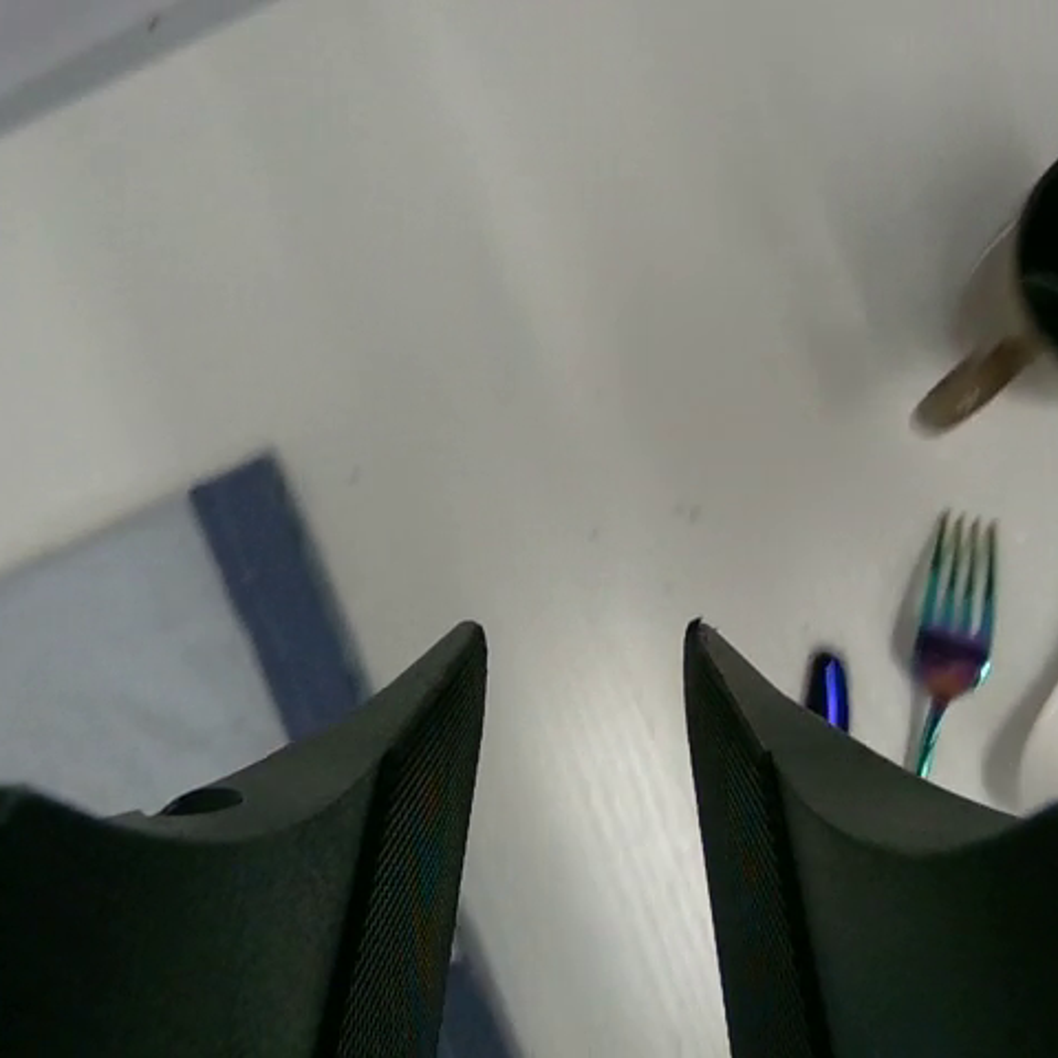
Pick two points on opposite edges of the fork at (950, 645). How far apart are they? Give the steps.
Real size ≈ 2.5 cm
Edges: (912, 642), (991, 650)
Size in pixels = √((991 − 912)² + (650 − 642)²) = 79 px
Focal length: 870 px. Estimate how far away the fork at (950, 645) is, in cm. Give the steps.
Distance from the camera = focal length × real size / size in pixels = 870 × 2.5 / 79 = 27.5 cm
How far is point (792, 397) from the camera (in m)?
0.29
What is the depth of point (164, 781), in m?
0.32
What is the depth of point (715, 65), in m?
0.29
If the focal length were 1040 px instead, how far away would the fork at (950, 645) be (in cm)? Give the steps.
Distance from the camera = focal length × real size / size in pixels = 1040 × 2.5 / 79 = 32.9 cm
